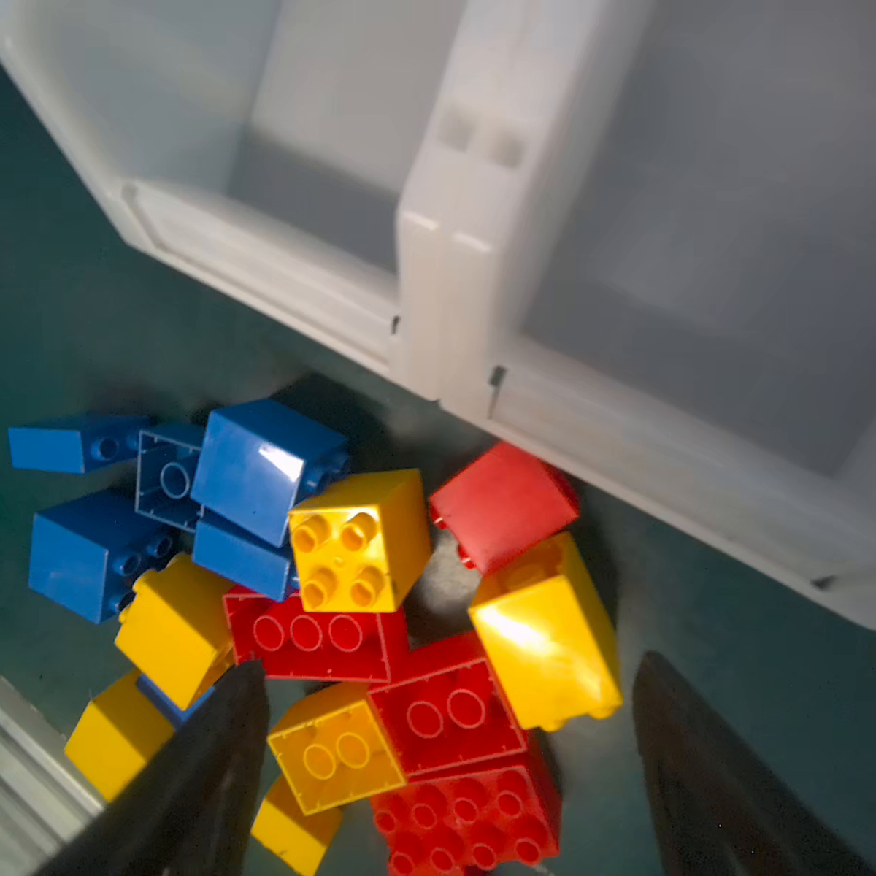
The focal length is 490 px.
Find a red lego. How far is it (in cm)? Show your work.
Pixel: (506, 503)
Endpoints: (473, 463), (533, 545)
Apparent size = √((533 - 473)² + (545 - 463)²) = 102 px
Real size ≈ 3.2 cm
Depth = focal length × real size / apparent size = 490 × 3.2 / 102 = 15.4 cm
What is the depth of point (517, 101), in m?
0.08
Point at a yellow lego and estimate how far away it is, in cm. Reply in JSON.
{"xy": [360, 536], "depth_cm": 15.3}
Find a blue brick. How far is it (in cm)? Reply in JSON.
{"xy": [170, 445], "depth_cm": 19.9}
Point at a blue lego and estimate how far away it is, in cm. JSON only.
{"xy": [92, 542], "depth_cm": 19.3}
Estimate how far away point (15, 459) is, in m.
0.20
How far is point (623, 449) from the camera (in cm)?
12.1
